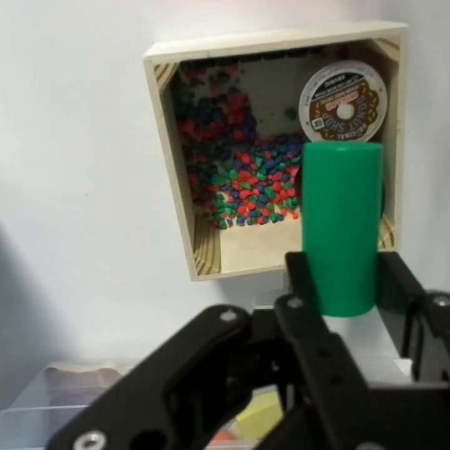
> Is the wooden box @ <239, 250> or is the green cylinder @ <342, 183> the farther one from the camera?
wooden box
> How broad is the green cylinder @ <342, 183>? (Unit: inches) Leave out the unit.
1.0
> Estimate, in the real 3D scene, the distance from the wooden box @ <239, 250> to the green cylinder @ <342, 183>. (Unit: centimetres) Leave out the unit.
15.9
